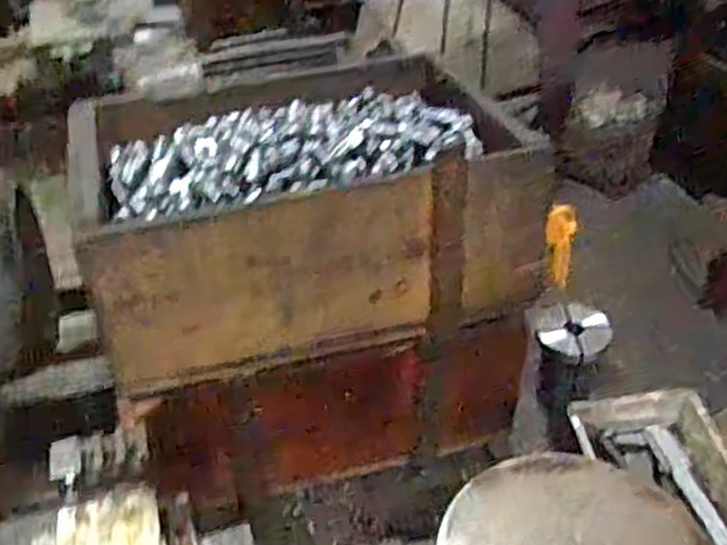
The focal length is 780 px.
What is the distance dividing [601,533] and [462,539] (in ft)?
0.313

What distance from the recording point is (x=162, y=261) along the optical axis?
56.2cm

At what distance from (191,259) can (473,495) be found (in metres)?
0.266

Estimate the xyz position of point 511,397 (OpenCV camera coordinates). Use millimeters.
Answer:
(145, 122, 771)

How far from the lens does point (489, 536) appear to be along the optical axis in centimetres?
54.1

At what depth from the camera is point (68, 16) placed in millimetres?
1165

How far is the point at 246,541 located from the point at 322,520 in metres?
0.178

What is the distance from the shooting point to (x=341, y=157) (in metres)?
0.598

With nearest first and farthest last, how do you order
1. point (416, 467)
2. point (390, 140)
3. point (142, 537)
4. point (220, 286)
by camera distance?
point (142, 537)
point (220, 286)
point (390, 140)
point (416, 467)

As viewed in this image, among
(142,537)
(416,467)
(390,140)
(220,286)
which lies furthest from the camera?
(416,467)

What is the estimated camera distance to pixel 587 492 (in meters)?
0.574

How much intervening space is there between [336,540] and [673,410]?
1.169 feet

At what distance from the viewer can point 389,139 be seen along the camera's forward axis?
636 millimetres

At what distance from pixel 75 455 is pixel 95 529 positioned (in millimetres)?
56

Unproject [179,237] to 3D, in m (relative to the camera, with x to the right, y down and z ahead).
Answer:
(-0.134, -0.026, 0.563)

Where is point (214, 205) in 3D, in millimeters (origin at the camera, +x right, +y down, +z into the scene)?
(-111, -50, 574)

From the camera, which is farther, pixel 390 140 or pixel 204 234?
pixel 390 140

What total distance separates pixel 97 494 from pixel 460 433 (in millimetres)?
350

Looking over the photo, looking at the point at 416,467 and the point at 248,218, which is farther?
the point at 416,467

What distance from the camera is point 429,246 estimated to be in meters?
0.612

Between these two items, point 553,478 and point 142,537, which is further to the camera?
point 553,478

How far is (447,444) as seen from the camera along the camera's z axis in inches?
29.42

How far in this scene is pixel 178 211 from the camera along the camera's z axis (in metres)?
0.568
